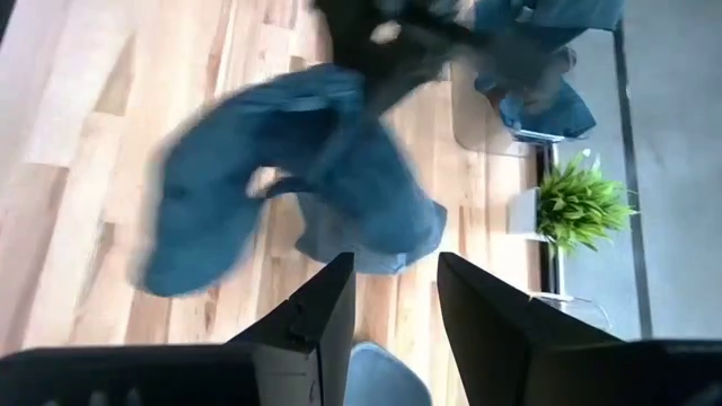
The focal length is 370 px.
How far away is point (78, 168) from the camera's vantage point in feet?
1.341

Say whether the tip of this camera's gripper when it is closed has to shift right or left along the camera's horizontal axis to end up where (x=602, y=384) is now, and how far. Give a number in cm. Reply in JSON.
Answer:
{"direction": "right", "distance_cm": 1.8}

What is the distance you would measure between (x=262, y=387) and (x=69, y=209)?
481 mm

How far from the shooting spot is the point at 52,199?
396mm

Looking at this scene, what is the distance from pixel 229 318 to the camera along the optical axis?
1.384ft

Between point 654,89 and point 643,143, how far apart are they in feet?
1.262

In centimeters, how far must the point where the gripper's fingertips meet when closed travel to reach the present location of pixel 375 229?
11.0

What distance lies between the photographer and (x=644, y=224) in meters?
1.847

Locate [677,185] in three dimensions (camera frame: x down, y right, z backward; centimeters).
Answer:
(-10.5, 168.2, -197.5)

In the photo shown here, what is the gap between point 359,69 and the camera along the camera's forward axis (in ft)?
0.641

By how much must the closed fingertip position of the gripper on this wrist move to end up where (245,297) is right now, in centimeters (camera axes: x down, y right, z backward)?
(9.0, -15.4, -32.2)

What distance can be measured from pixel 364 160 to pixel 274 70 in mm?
354

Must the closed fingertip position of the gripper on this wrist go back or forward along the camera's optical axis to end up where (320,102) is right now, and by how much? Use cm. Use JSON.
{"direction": "forward", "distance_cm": 7.8}

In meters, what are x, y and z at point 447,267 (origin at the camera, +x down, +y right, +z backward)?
(0.017, 0.021, -0.097)

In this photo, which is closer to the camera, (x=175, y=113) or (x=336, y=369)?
(x=336, y=369)

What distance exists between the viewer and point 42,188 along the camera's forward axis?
0.395 m

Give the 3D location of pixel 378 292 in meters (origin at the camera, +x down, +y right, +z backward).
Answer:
(0.114, 0.014, -0.478)

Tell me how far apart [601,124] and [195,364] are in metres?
2.301

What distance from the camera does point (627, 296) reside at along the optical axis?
1713mm

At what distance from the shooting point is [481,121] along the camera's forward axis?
22.78 inches

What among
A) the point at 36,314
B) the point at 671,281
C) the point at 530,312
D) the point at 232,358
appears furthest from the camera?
the point at 671,281

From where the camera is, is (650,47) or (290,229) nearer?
(290,229)

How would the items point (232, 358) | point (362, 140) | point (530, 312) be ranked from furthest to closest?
point (362, 140) > point (530, 312) > point (232, 358)

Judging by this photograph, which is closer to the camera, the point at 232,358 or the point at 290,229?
the point at 232,358

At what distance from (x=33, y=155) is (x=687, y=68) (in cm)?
303.8

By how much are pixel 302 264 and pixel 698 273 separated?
7.538 ft

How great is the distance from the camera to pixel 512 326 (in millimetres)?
65
